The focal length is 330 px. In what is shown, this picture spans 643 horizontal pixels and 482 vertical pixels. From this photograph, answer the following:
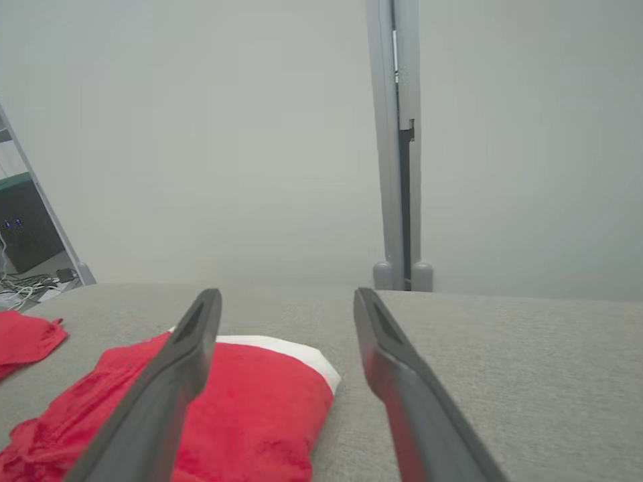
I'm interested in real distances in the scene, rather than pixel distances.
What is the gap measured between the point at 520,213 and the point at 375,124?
277 millimetres

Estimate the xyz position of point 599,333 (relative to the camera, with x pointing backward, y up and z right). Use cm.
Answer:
(-27.5, -7.3, 21.8)

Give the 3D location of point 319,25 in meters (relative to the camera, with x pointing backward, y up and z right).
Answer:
(-0.551, 0.341, -0.005)

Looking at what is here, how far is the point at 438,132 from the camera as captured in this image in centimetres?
56.7

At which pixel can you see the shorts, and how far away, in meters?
[228, 416], 0.178 meters

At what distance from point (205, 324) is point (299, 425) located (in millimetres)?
121

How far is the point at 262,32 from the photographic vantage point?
0.578 metres

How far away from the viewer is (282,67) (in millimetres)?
592

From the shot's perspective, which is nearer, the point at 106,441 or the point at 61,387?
the point at 106,441

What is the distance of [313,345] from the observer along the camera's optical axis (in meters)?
0.290

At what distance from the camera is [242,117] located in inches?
25.55

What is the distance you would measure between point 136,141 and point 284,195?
1.259 ft

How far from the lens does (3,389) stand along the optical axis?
0.279m

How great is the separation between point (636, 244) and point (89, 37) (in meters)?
1.068

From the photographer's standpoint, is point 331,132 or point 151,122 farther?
point 151,122

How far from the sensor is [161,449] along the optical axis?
0.056 metres

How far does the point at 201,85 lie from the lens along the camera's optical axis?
0.646 meters

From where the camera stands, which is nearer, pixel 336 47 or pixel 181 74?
pixel 336 47
